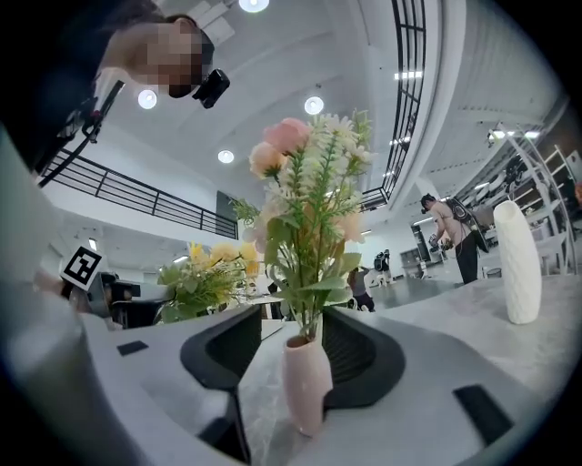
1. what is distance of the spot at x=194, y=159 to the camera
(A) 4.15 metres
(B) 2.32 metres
A
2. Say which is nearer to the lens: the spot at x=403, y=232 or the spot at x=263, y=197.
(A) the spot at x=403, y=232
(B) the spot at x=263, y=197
A
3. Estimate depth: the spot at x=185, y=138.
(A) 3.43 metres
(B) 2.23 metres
A
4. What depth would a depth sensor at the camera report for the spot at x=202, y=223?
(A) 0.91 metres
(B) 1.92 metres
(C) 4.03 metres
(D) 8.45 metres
C
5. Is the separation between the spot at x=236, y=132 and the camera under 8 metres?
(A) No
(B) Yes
B
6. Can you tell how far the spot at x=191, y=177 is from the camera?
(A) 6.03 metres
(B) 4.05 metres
B
